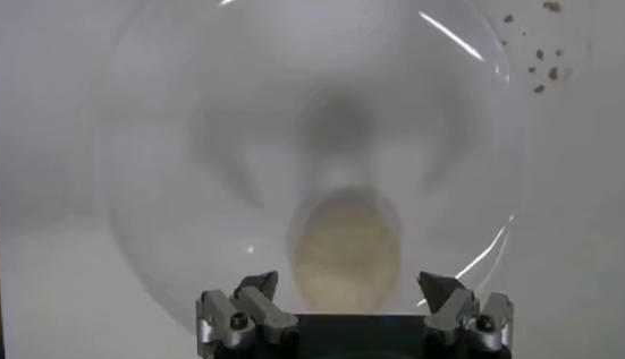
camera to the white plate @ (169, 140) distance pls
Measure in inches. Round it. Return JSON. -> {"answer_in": 11}
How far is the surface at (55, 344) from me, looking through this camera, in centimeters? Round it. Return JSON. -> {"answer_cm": 28}
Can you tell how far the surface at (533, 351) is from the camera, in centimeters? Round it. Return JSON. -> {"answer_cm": 31}
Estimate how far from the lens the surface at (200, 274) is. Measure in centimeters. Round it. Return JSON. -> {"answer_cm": 28}
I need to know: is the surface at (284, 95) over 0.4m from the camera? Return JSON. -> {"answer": false}
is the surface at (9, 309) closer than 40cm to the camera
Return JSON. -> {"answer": true}
